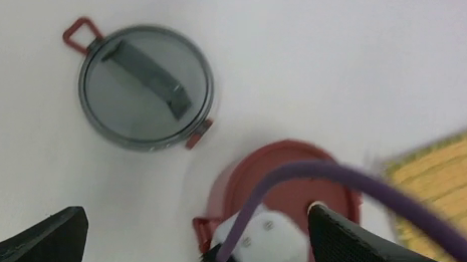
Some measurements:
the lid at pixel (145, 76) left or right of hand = Left
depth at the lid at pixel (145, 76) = 38.4 cm
